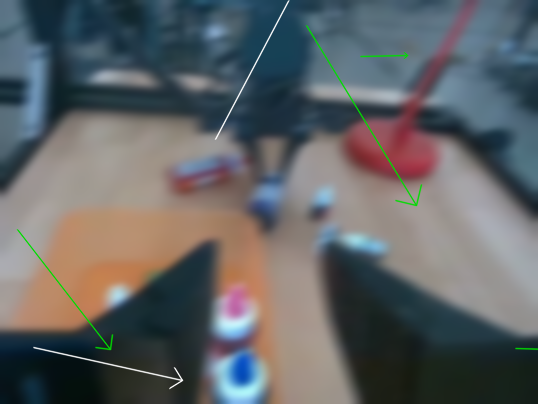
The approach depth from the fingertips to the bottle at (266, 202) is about 31 cm.
